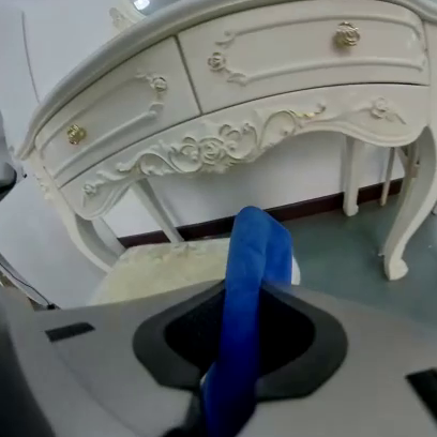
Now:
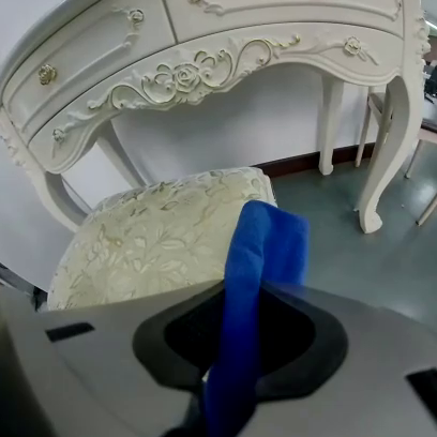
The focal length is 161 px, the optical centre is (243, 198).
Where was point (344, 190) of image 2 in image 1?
[368, 231]
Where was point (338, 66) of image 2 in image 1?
[365, 131]
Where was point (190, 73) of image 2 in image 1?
[215, 147]
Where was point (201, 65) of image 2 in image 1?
[226, 139]
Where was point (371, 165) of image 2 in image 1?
[397, 207]
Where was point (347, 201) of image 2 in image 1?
[372, 245]
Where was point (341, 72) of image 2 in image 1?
[368, 136]
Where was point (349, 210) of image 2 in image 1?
[374, 255]
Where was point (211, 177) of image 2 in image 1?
hidden
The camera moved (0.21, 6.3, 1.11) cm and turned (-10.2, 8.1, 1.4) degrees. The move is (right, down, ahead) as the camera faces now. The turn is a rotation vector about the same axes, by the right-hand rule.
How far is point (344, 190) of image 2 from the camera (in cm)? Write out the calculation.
In image 1: (368, 231)
Lens distortion: too large to triangulate
Depth ≈ 70.9 cm
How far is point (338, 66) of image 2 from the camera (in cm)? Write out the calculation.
In image 1: (365, 131)
Lens distortion: too large to triangulate
Depth ≈ 18.2 cm
